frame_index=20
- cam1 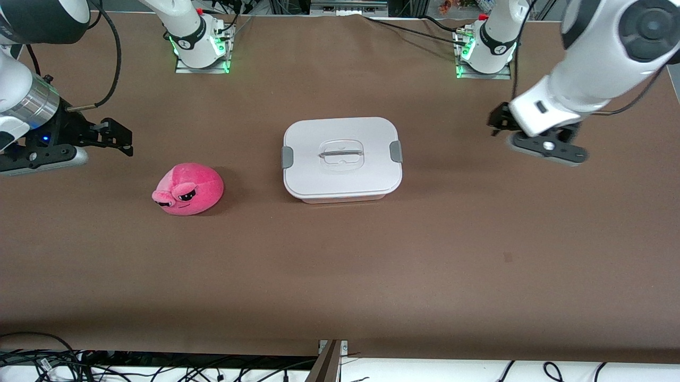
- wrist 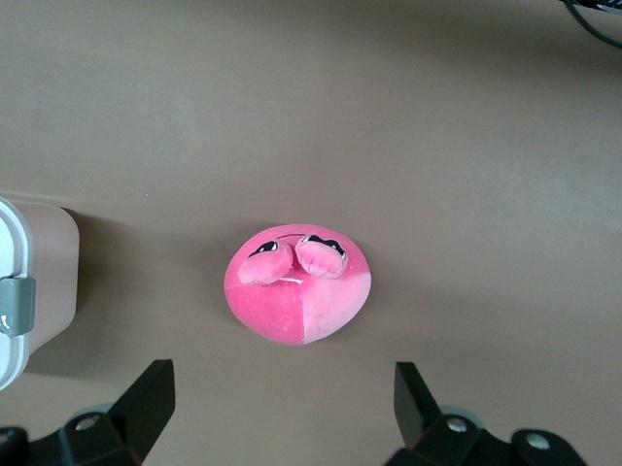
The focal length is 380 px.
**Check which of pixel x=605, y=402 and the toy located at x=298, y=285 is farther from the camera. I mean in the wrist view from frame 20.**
pixel x=605, y=402

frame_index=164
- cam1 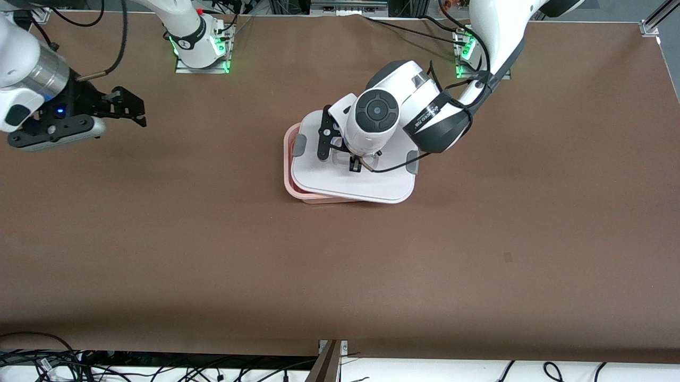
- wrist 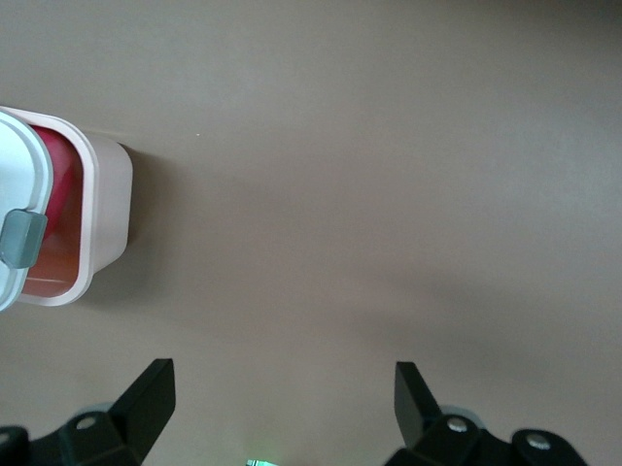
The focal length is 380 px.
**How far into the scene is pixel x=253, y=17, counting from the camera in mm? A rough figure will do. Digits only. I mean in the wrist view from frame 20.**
525

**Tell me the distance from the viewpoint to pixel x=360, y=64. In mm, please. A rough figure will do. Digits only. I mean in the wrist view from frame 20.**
531

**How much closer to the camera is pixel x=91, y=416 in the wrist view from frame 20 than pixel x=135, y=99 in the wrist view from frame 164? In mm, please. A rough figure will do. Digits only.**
447

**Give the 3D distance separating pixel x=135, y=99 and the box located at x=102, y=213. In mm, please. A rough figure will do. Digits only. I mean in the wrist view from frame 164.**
195

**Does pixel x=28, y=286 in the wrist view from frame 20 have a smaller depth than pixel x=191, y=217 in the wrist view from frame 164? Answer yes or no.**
Yes

